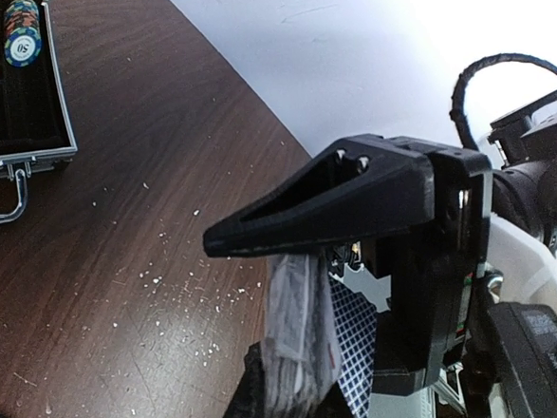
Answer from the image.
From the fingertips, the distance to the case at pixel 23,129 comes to 0.272 metres.
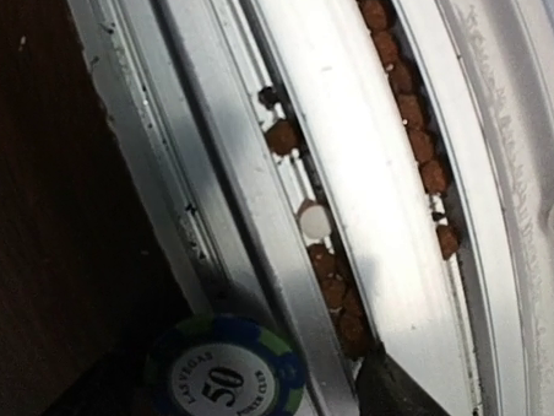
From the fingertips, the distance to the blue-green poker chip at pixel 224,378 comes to 0.008 metres.
